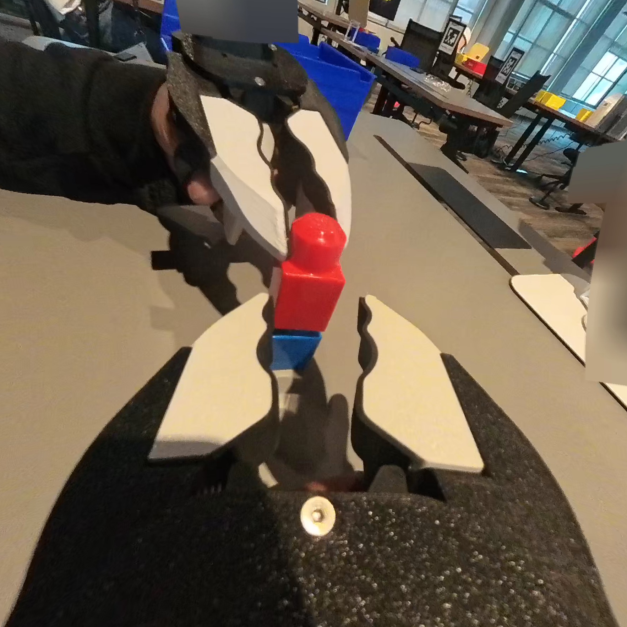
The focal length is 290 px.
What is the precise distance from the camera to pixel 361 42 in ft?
9.880

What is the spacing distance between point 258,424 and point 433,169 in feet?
2.110

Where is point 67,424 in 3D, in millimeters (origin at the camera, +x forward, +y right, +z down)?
(144, -122, 55)

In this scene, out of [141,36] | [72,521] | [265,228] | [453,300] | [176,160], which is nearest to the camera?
[72,521]

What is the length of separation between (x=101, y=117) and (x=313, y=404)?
0.255 m

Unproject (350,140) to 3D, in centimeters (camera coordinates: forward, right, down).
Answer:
(54.5, 7.2, -33.1)

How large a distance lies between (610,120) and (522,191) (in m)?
0.903

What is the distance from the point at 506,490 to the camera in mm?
55

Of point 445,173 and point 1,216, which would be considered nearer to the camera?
point 1,216

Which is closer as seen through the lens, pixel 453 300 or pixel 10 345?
pixel 10 345

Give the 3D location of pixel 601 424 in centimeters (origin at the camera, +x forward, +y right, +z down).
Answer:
(23.8, 24.4, 9.3)

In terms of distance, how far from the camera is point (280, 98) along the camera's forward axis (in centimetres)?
16.7

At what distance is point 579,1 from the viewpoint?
4.779 meters

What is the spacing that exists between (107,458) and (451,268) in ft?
1.171

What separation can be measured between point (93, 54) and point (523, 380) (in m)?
0.422

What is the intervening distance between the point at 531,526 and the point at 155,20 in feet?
6.524

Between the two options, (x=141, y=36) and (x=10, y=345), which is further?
(x=141, y=36)

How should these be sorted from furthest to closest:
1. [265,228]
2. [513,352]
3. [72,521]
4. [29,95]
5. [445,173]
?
[445,173] > [513,352] > [29,95] > [265,228] > [72,521]

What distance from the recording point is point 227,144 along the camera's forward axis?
13.8cm

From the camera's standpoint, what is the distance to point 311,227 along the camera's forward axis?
0.129 metres

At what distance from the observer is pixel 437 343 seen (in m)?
0.250

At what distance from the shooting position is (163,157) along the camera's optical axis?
0.226 meters

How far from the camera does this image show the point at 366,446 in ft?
0.239
